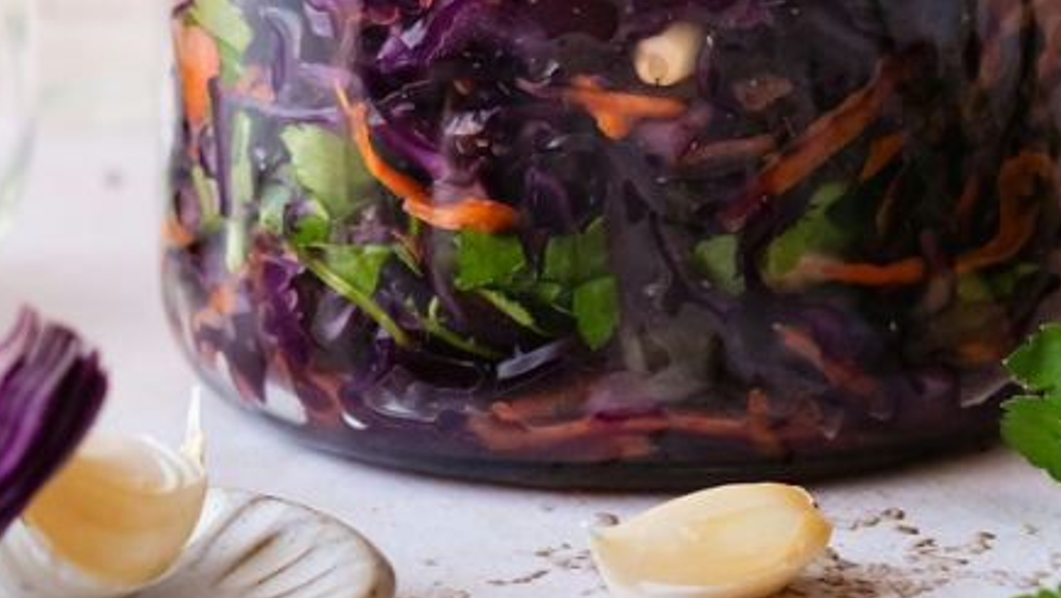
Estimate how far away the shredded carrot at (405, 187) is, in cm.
72.4
